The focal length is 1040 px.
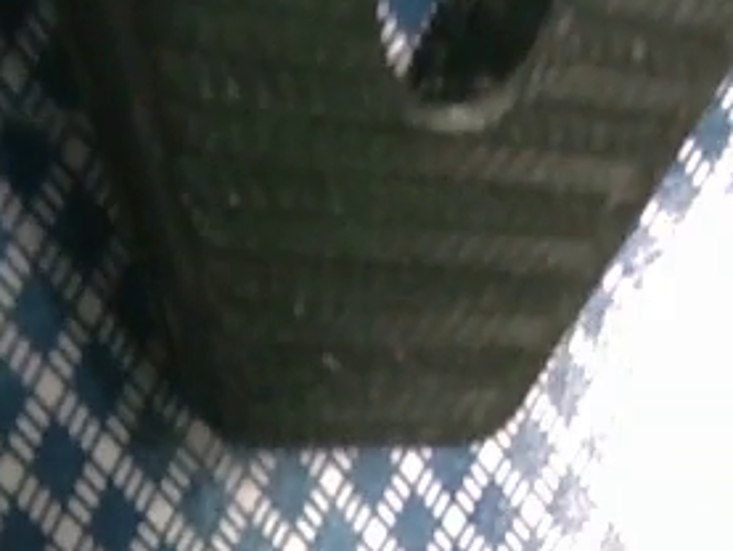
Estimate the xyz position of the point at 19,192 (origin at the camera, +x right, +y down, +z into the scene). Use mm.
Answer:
(-13, -3, 38)

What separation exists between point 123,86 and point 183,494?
0.017 meters

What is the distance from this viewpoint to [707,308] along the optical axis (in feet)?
0.164

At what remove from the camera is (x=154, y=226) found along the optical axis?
3.4 cm

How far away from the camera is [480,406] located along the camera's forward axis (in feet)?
0.133

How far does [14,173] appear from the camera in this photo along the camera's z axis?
3.8 cm

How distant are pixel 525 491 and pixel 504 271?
0.046 feet

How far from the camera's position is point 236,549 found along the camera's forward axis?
0.042m

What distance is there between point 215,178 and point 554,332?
0.015m

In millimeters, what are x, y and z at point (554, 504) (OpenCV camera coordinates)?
(9, 11, 48)

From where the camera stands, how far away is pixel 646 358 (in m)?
0.049

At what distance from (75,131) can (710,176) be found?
0.096 feet

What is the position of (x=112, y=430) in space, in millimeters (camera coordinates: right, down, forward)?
(-10, 6, 40)

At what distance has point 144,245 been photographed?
3.6cm

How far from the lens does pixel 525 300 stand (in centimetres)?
3.9

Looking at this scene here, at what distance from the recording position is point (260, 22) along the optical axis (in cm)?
3.1

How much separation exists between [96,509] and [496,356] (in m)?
0.017
